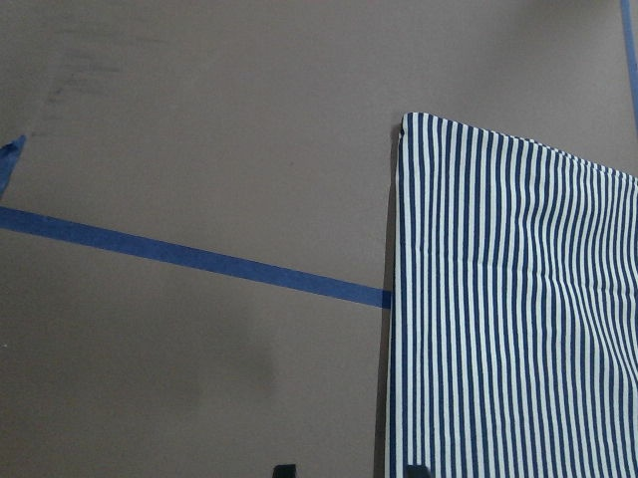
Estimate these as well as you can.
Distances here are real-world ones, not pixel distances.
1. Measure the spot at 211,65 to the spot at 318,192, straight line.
9.7 cm.
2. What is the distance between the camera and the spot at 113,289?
21.6 cm.
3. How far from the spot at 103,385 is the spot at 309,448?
9.8 cm.
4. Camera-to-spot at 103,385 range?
20.3 cm.
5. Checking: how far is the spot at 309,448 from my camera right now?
21.8 cm.
